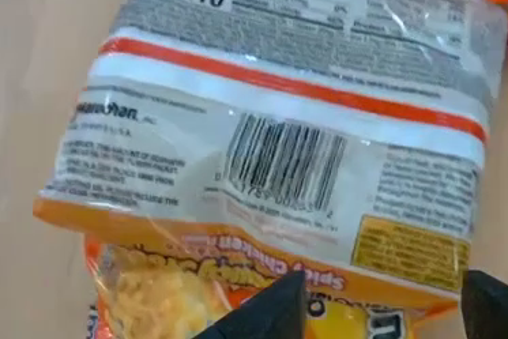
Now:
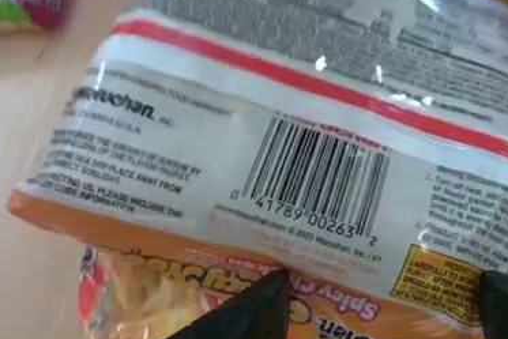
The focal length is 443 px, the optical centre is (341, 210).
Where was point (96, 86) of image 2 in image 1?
moved
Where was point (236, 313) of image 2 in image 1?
on the gripper
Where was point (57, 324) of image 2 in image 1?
[2, 207]
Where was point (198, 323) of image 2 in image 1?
on the gripper
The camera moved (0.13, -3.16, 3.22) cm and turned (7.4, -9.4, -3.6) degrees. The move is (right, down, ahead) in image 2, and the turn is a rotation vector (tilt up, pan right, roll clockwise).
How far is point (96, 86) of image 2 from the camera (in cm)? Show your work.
Same point in image 1: it moved, so can't triangulate
Depth by eye: about 11.2 cm
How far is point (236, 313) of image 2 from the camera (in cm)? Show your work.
Same point in image 1: it moves with the camera, so can't triangulate
Depth by eye: about 8.0 cm
